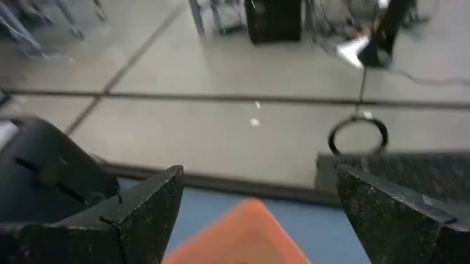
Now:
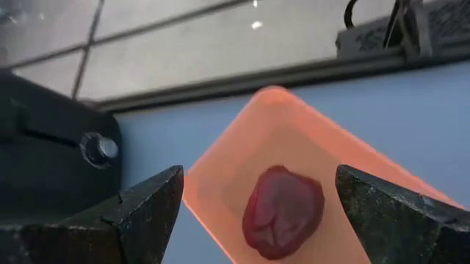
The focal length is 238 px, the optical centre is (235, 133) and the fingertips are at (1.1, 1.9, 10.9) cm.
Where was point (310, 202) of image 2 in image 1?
out of view
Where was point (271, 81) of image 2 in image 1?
[253, 190]
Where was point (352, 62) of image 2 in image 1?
[317, 194]
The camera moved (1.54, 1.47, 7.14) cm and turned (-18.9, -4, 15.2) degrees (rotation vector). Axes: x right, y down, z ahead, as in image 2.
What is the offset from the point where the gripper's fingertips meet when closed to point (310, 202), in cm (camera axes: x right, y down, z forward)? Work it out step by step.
Match in image 1: out of view, so can't triangulate
Estimated depth ≈ 18.8 cm
Right of the camera = (x − centre x) × depth ÷ focal length = (310 − 235) × 18.8 ÷ 238 = 5.9 cm
Down from the camera = (y − centre y) × depth ÷ focal length = (202 − 133) × 18.8 ÷ 238 = 5.5 cm
From the fingertips = (right, down, depth) − fingertips = (5.9, 5.5, 18.8) − (1.1, 1.9, 10.9) = (4.8, 3.6, 7.9) cm
Between the fingers? no
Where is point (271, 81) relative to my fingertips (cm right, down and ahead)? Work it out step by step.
Match in image 1: (253, 190)
Lens distortion: small
Without the rotation = (253, 190) rotated by (18.9, 4, -15.2) degrees = (273, 103)
Shift in y = 103 − 81 = 22 px
Pixels from centre = 103 − 133 = -30 px
Depth = (focal length × move down − pixels from centre × move ahead) ÷ shift = (238 × 1.47 − (-30) × 7.14) ÷ 22 = (349.86 − (-214.2)) ÷ 22 = 564.06 ÷ 22 = 25.6 cm
Right of the camera = (x − centre x) × depth ÷ focal length = (271 − 235) × 25.6 ÷ 238 = 3.9 cm
Down from the camera = (y − centre y) × depth ÷ focal length = (81 − 133) × 25.6 ÷ 238 = -5.6 cm
From the fingertips = (right, down, depth) − fingertips = (3.9, -5.6, 25.6) − (1.1, 1.9, 10.9) = (2.8, -7.5, 14.7) cm
Between the fingers? no
